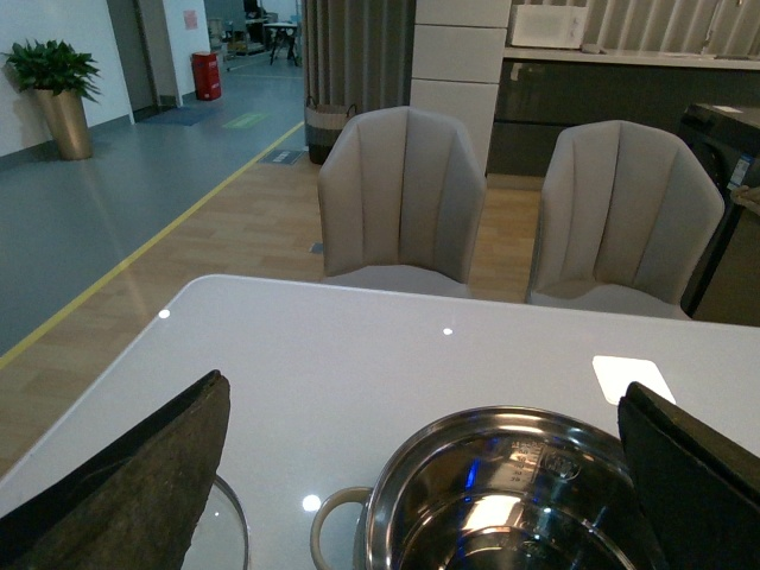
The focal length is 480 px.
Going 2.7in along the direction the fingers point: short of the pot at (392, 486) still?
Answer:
Yes.
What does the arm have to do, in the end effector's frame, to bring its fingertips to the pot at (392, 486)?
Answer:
Right by 0.1in, down by 8.8in and forward by 5.8in.
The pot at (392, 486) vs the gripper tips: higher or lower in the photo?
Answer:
Lower.
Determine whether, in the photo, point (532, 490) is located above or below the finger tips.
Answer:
Below.
